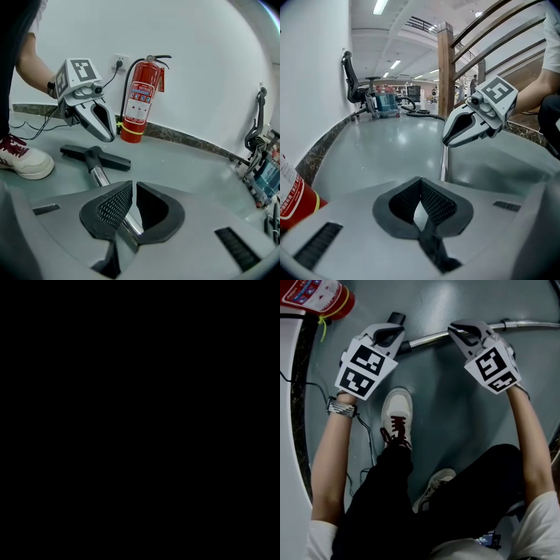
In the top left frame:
For the spot at 175,106 and the spot at 72,97, how much farther from the camera is the first? Give it in centimetres. Leave out the unit.
Answer:
40.3
For the spot at 118,134 and the spot at 128,70, how much farther from the camera is the first? Give it in centimetres. Leave out the unit.
Answer:
14.1
For the spot at 183,133 and the spot at 171,105, how much farther from the camera is the first? Give it in centimetres. Leave out the unit.
Answer:
10.4
How far off is the spot at 173,130 from whoever took this picture? Give it in centimetres. Leave out the unit.
Answer:
60.6
Give me the direct distance from the spot at 175,106 to the spot at 118,134. Give it in centimetres. Leave out the unit.
Answer:
42.8
What's the spatial distance between the spot at 171,105 and the spot at 72,97? Give it in centimetres. Leave out the unit.
Answer:
55.1
Give the 3D distance separating the spot at 183,133 and the spot at 173,130. Give it in centimetres. Leave out the unit.
Answer:
11.0
